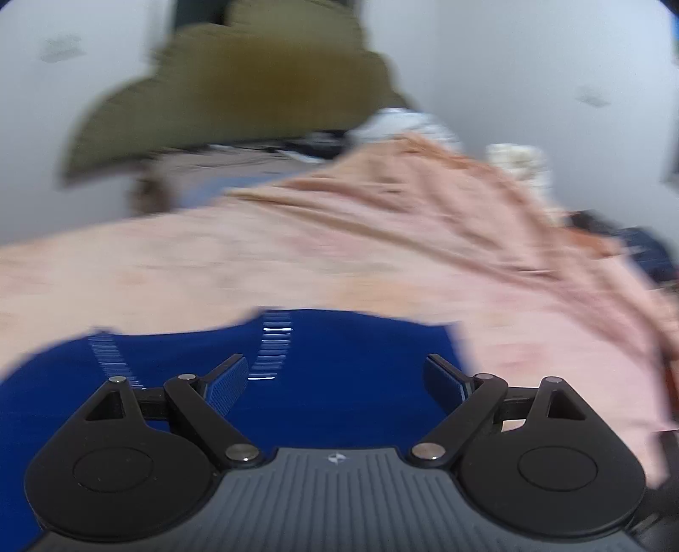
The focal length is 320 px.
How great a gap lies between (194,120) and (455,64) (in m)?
1.684

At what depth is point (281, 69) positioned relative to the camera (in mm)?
1171

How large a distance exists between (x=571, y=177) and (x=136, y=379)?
6.766 ft

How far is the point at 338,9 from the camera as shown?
114.7 cm

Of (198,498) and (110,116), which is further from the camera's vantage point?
(110,116)

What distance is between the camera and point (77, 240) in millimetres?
410

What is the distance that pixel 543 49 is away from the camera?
3.921ft

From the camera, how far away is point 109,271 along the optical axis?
1.158ft

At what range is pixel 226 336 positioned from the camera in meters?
0.289

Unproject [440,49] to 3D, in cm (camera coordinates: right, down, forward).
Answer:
(70.9, -159.0, 165.8)

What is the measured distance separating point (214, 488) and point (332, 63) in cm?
168.4

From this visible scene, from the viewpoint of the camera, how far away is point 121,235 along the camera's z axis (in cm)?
43.8

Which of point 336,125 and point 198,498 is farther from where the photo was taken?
point 336,125

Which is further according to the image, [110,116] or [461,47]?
[461,47]

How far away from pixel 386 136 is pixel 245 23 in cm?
89.7

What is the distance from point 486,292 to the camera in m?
0.396

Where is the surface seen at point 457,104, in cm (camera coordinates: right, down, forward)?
(80.5, -118.5, 177.5)

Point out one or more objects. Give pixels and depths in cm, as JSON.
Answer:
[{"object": "royal-blue garment", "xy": [339, 361], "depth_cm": 27.9}, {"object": "pink sheet", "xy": [297, 254], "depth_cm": 44.0}, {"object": "white wall", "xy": [530, 64], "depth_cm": 130.5}]
